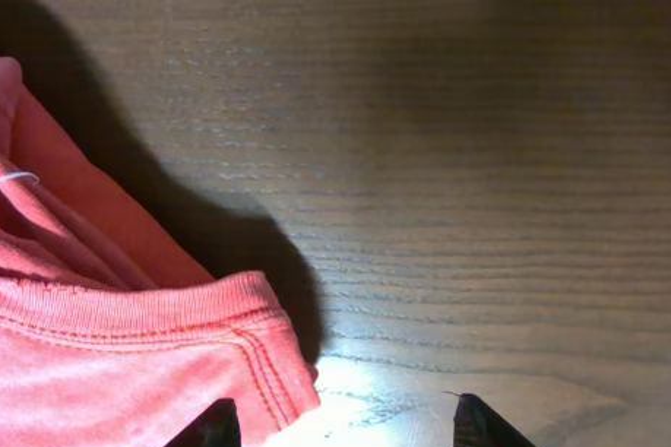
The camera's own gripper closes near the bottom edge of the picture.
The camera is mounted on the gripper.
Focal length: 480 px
The gap from the gripper tips to the red fabric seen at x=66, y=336 is around 8.7 cm.
